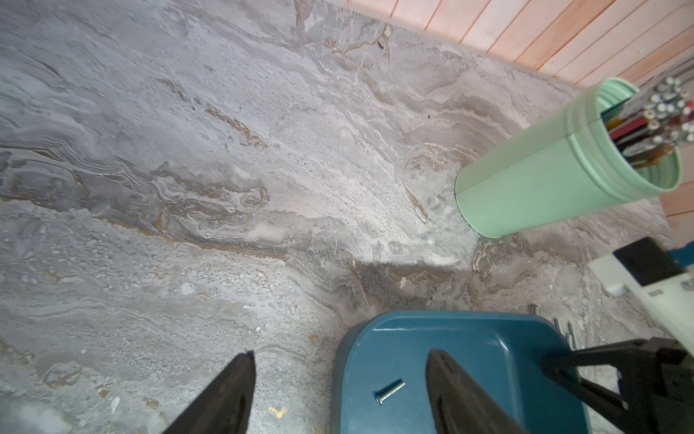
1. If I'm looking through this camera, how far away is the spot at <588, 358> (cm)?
21.7 cm
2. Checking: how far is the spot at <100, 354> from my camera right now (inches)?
7.3 in
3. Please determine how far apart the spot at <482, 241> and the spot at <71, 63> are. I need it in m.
0.477 m
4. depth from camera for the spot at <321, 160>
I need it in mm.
280 mm
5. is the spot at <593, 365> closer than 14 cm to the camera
No
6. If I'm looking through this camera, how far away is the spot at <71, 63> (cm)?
22.8 cm
